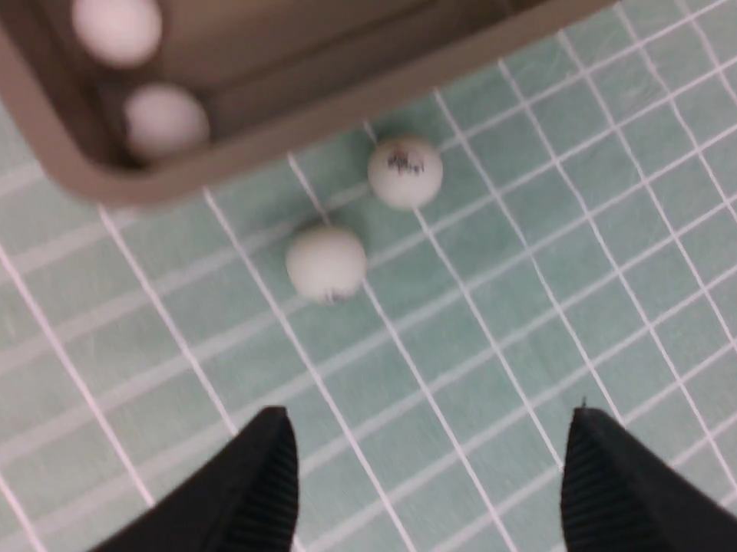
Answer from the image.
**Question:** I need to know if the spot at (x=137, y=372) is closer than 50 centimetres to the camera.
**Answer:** Yes.

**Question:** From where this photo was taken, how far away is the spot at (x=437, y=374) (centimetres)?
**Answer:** 38.1

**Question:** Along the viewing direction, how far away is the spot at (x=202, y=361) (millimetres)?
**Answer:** 356

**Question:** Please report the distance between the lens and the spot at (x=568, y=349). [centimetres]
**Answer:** 40.0

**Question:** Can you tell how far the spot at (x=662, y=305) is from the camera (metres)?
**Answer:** 0.418

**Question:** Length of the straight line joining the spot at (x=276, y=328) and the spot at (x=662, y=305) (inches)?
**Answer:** 9.3

